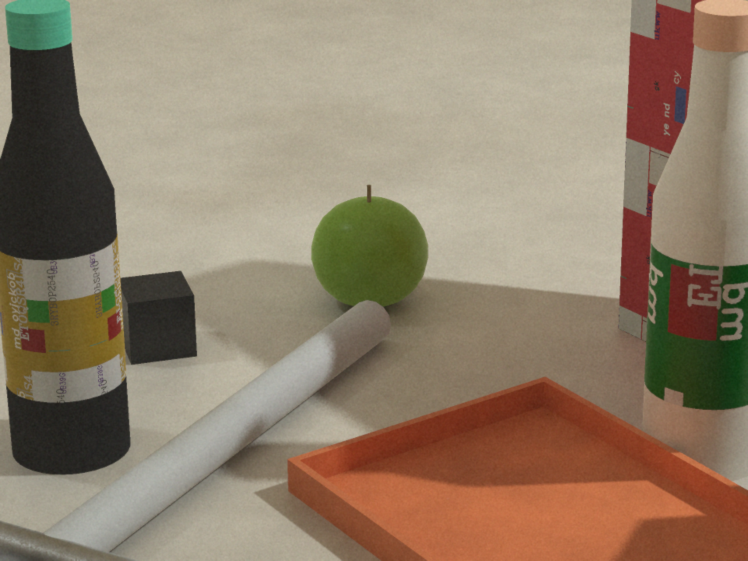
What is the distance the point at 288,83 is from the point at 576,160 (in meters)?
0.283

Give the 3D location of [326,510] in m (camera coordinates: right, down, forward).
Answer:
(-0.022, 0.109, 0.951)

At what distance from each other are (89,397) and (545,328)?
11.58 inches

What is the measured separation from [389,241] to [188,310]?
0.123 metres

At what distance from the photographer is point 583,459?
1.000 meters

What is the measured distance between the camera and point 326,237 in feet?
3.801

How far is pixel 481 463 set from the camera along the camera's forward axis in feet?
3.270

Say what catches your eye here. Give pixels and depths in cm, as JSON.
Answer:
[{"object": "bottle", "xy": [58, 262], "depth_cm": 95.3}]

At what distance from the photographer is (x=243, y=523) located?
3.119 ft

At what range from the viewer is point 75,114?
37.39 inches

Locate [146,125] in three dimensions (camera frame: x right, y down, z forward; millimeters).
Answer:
(-170, -116, 1502)

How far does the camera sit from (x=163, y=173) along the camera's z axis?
1.404m

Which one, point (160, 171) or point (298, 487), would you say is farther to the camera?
point (160, 171)

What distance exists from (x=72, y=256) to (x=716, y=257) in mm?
304

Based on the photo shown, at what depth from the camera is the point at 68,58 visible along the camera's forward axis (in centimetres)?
93.9

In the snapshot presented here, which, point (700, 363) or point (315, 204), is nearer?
point (700, 363)

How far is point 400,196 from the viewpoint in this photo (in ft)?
4.449
